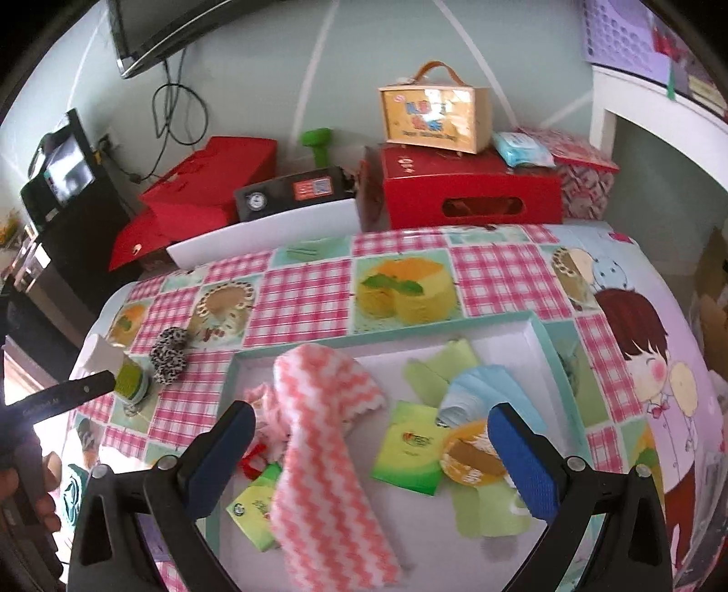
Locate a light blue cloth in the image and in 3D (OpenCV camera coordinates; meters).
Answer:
[477, 387], at (0.076, 0.046, 0.183)

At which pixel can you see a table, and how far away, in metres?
[400, 263], 0.328 metres

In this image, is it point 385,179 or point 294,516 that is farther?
point 385,179

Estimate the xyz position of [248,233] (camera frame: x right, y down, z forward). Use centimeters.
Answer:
(-20.5, -14.9, 43.0)

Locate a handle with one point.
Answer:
(436, 63)

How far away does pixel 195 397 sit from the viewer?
0.861 feet

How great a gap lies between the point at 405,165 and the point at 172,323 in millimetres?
462

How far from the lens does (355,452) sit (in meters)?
0.203

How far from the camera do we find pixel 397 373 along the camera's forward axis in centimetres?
24.0

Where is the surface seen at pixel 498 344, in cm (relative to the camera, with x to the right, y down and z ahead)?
(12.0, 2.1, 23.8)

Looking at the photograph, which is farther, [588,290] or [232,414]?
[588,290]

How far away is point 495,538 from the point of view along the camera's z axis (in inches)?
5.49

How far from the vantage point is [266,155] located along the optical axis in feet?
1.624

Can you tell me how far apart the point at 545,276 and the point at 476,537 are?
0.281m

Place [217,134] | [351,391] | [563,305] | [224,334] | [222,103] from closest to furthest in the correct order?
[351,391] < [563,305] < [224,334] < [222,103] < [217,134]

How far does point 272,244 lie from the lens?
1.445 feet

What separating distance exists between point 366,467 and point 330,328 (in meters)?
0.146

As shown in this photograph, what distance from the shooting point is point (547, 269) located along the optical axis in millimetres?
286

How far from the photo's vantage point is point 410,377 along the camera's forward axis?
233 mm

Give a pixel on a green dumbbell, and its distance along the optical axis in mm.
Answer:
[321, 146], 549 mm

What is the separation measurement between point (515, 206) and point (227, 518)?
572 millimetres

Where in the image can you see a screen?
[68,171]

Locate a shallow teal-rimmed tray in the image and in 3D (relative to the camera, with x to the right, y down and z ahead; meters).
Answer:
(386, 336), at (0.015, 0.013, 0.242)
